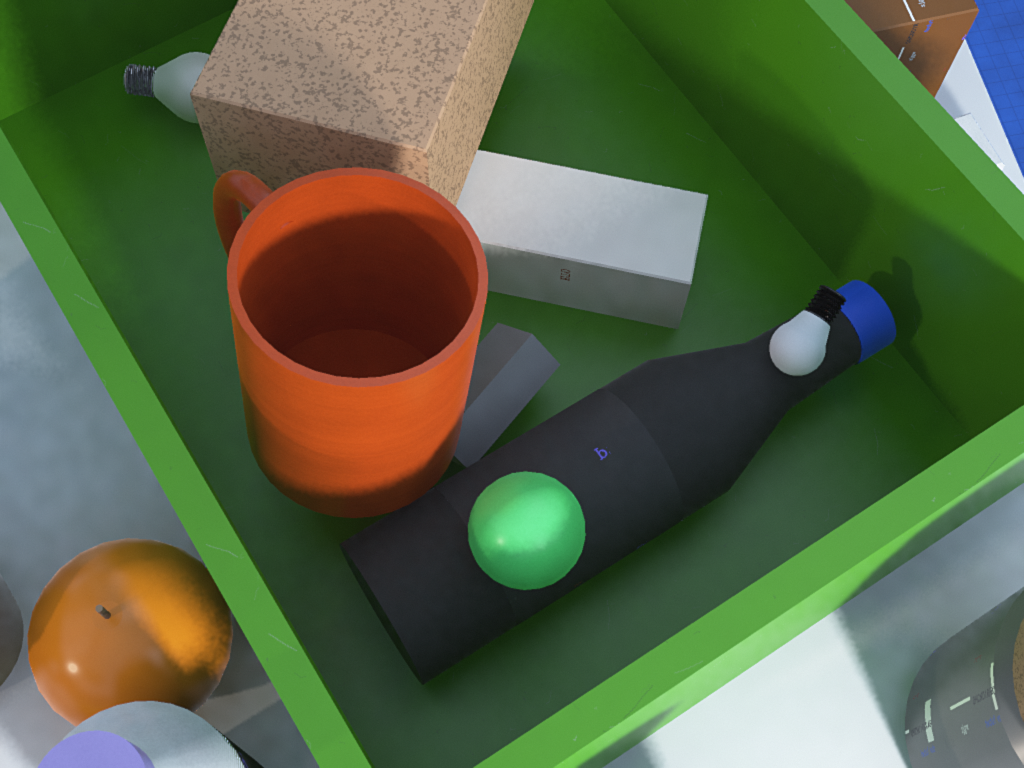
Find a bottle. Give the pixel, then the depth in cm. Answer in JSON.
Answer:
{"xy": [615, 473], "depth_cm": 47.0}

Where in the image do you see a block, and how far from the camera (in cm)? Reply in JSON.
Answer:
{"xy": [500, 388], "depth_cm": 51.0}

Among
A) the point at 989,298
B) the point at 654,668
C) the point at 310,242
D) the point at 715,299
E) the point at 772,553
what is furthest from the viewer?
the point at 715,299

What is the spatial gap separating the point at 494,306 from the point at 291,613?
156 mm

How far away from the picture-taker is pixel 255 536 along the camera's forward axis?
1.707 feet

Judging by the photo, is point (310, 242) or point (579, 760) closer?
point (579, 760)

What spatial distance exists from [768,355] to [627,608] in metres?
0.113

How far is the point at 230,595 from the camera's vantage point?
1.285 feet

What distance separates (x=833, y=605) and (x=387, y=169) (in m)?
0.231

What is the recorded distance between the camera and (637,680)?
1.256ft

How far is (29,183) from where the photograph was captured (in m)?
0.449

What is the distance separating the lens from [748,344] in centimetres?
51.1

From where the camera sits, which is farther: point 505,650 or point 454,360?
point 505,650

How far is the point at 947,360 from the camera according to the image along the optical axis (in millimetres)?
526

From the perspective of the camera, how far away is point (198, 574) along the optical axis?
0.467 metres

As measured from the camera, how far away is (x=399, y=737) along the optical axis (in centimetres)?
49.0

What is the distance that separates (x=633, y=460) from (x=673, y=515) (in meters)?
0.030

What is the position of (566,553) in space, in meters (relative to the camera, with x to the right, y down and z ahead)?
(0.018, 0.056, 0.428)

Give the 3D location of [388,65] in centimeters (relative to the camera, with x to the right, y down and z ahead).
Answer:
(-4.5, -11.6, 47.2)
